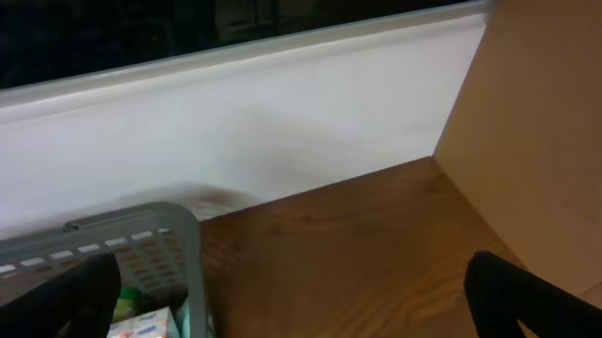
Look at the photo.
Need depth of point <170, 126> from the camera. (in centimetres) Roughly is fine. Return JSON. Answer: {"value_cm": 52}
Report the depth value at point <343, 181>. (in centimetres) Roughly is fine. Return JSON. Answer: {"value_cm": 79}
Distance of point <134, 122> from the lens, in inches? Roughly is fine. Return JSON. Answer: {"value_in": 19}
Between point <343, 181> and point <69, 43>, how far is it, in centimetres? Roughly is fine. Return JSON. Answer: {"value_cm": 136}
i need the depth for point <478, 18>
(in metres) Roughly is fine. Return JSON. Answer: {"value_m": 0.56}
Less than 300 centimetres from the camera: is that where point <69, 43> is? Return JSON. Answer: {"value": true}
